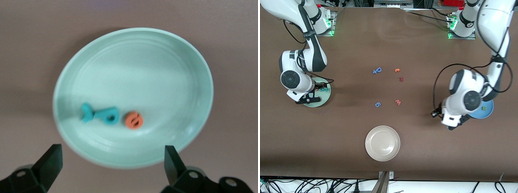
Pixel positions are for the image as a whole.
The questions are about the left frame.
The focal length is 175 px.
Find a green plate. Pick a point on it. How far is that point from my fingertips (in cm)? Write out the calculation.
Where the fingertips would meet: pixel (115, 149), depth: about 16.4 cm
Green plate: pixel (170, 67), depth: about 21.9 cm
Ahead = object depth - fingertip depth = 21.9 - 16.4 = 5.5 cm
Right of the fingertips: about 6.6 cm
Down from the fingertips: about -8.3 cm
Total distance = sqrt(ahead^2 + right^2 + down^2) = sqrt(5.5^2 + 6.6^2 + (-8.3)^2) = 11.9 cm
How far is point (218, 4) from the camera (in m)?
0.201
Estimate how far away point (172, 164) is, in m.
0.121
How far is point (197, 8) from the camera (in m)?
0.201
